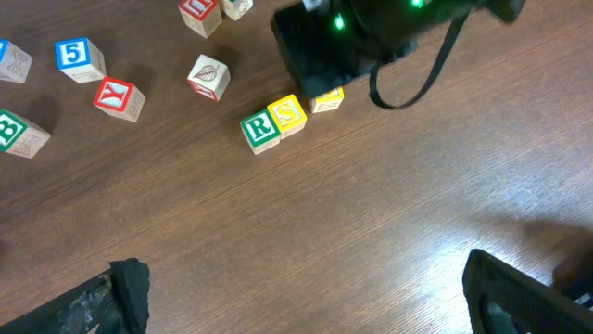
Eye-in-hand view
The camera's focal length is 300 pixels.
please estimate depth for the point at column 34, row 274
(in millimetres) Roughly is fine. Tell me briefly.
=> Somewhere near 281 mm.
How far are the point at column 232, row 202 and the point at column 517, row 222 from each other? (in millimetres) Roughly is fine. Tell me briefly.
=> Around 313 mm.
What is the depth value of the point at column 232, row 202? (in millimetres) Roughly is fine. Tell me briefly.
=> Approximately 308 mm.
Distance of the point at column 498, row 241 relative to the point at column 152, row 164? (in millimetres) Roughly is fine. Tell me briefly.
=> Somewhere around 378 mm.
